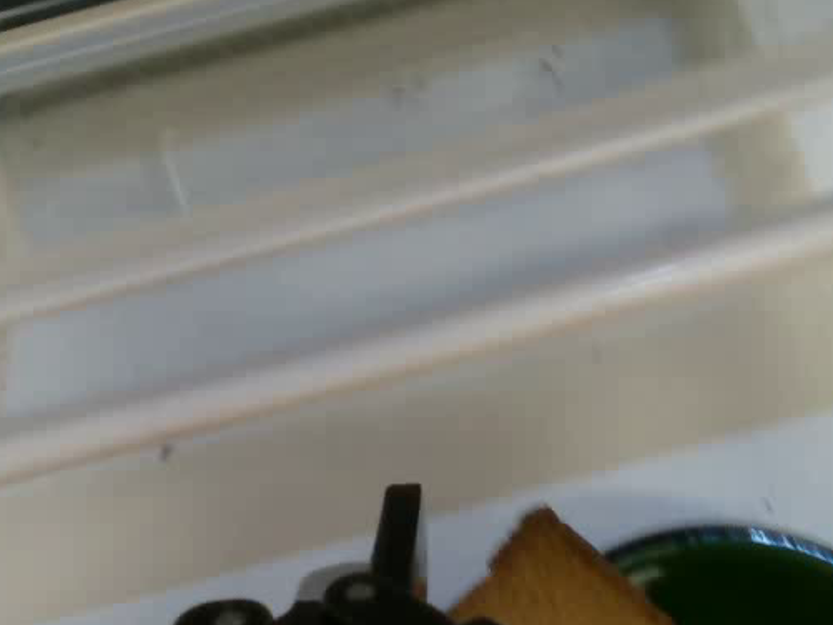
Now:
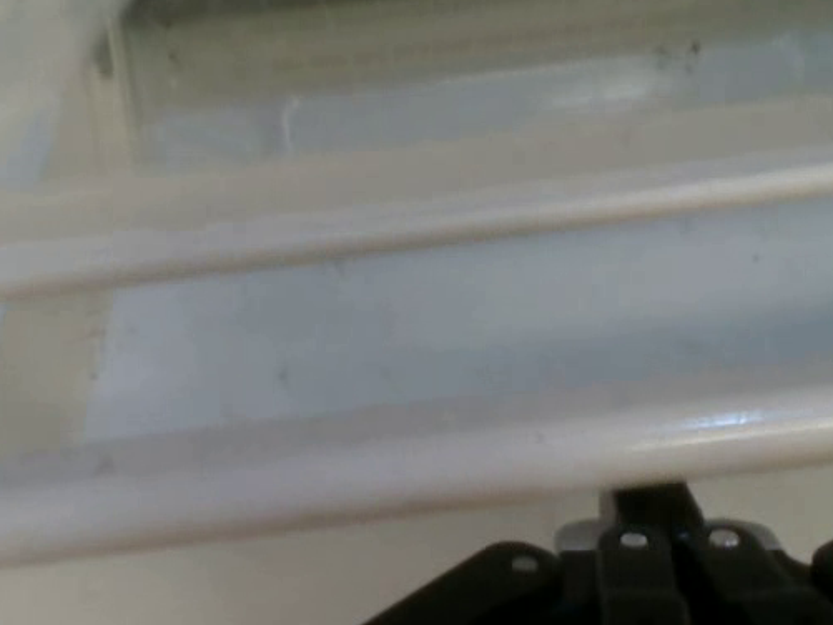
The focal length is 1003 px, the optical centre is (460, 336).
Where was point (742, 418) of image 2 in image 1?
[344, 367]
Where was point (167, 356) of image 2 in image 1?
[59, 367]
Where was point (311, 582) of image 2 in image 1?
[171, 510]
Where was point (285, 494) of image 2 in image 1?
[90, 442]
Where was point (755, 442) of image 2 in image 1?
[353, 380]
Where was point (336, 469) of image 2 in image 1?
[118, 424]
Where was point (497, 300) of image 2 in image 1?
[295, 298]
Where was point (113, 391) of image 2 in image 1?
[23, 397]
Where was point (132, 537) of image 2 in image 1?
[7, 477]
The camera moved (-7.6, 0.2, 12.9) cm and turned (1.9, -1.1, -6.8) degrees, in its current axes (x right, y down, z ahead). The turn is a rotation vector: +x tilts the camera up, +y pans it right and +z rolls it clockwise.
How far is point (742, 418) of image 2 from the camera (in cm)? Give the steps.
Match in image 1: (344, 367)
Lens distortion: small
Corrected for the turn = (344, 367) rotated by (-1.9, 1.1, 6.8) degrees = (358, 387)
Parallax in x = 358 - 742 = -384 px
Pixels from centre = 358 - 460 = -102 px
Depth = (focal length · move right - pixels from centre · move ahead) / parallax = (1003 · (-7.6) - (-102) · 12.9) / (-384) = (-7622.8 - (-1315.8)) / (-384) = -6307 / (-384) = 16.4 cm
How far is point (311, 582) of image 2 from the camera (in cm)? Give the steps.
Match in image 1: (171, 510)
Lens distortion: small
Corrected for the turn = (171, 510) rotated by (-1.9, 1.1, 6.8) degrees = (170, 509)
Parallax in x = 170 - 311 = -141 px
Pixels from centre = 170 - 460 = -290 px
Depth = (focal length · move right - pixels from centre · move ahead) / parallax = (1003 · (-7.6) - (-290) · 12.9) / (-141) = (-7622.8 - (-3741)) / (-141) = -3881.8 / (-141) = 27.5 cm
